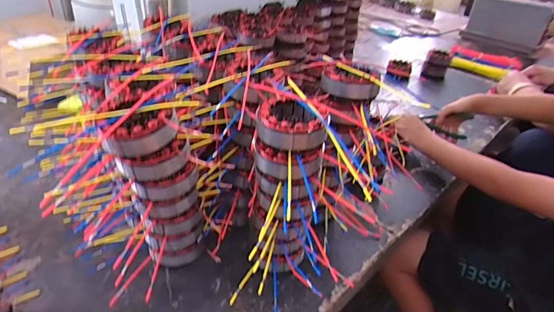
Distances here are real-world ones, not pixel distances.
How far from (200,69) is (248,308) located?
1.164 ft

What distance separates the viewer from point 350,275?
57.5 cm

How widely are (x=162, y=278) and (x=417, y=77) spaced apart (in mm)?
1083

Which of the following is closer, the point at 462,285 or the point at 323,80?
the point at 323,80

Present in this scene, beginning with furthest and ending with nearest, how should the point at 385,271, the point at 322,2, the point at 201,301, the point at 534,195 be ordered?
the point at 322,2, the point at 385,271, the point at 534,195, the point at 201,301

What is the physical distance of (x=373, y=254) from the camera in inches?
23.43

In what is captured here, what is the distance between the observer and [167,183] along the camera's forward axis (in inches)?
17.46

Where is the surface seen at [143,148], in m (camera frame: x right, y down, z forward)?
(-0.147, -0.008, 0.400)

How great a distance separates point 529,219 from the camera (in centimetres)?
66.4

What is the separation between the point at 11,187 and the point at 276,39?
0.62 m

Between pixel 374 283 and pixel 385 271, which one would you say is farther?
pixel 374 283

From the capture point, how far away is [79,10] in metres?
1.24

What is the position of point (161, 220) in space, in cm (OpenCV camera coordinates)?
(-15.6, 8.7, 49.4)

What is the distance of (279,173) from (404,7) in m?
1.93

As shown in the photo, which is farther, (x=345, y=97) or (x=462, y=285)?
(x=462, y=285)

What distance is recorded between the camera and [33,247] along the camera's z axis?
0.57 meters

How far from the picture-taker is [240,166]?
571mm

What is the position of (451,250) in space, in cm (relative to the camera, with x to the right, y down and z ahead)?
(37.2, 20.2, 77.4)

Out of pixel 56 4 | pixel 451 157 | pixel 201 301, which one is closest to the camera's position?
pixel 201 301

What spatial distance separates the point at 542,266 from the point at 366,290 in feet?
1.39

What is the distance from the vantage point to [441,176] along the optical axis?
2.540 ft

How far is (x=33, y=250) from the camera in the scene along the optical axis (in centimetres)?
56.6

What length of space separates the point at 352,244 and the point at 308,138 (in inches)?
10.88
